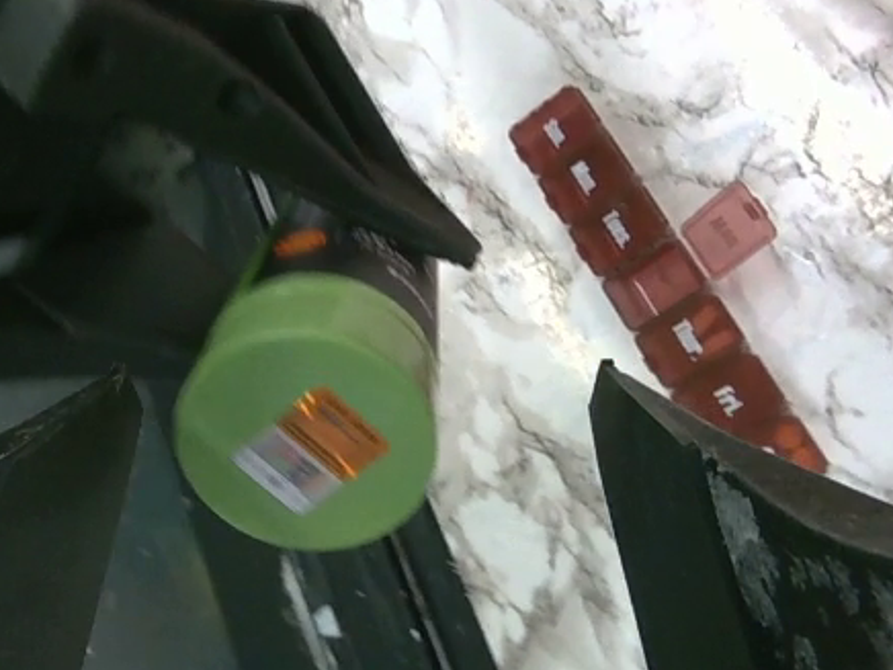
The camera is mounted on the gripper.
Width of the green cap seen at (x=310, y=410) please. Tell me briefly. Around 5 centimeters, I'd say.
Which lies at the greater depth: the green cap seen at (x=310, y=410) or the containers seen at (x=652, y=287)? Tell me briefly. The farther one is the containers.
